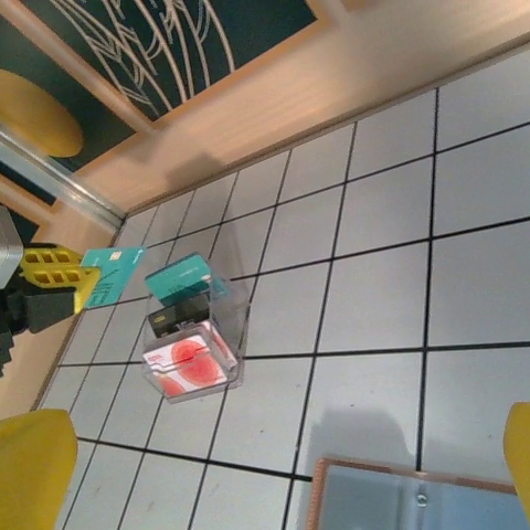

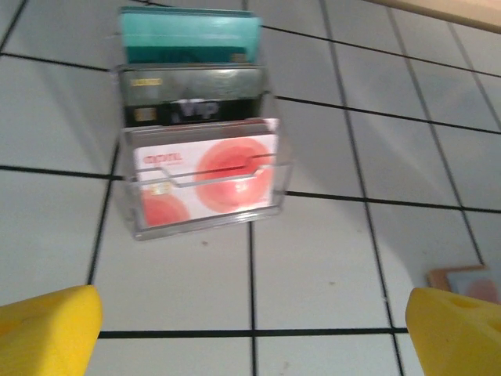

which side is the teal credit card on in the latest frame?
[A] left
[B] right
[A]
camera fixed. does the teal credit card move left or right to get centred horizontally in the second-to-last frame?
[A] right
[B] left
[A]
